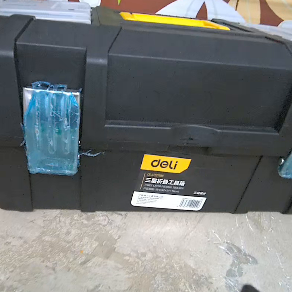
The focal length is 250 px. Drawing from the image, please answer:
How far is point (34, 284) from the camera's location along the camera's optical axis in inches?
8.03

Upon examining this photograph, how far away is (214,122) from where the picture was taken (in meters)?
0.243

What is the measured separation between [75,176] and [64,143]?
0.049 meters

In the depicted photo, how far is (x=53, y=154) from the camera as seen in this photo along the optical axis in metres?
0.210

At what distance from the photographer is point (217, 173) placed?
27.6 centimetres

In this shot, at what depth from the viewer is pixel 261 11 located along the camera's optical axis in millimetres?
433

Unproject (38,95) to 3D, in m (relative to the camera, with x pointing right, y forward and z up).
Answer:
(-0.085, 0.189, 0.037)

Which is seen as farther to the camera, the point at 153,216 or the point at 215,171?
the point at 153,216

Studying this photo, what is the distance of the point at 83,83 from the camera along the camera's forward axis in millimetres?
199

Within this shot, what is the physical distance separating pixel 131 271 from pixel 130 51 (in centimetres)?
18.3

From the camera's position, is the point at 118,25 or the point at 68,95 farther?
the point at 118,25

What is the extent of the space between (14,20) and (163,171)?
0.182 m

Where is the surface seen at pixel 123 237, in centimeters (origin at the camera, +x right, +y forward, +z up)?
(-2.6, 26.3, -9.2)

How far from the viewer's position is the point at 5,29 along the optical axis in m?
0.181

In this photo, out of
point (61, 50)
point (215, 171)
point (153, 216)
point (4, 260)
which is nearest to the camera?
point (61, 50)

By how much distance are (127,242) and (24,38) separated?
0.200 m

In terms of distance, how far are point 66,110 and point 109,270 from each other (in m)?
0.143

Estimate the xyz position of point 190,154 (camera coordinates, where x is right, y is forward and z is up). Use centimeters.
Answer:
(4.2, 25.5, -0.8)

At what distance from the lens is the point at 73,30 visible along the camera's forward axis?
0.648 feet

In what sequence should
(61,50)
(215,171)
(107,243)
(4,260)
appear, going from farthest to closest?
(215,171)
(107,243)
(4,260)
(61,50)

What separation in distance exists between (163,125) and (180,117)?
0.017 meters

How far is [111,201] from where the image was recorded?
275 millimetres

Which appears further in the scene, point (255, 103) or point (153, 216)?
point (153, 216)
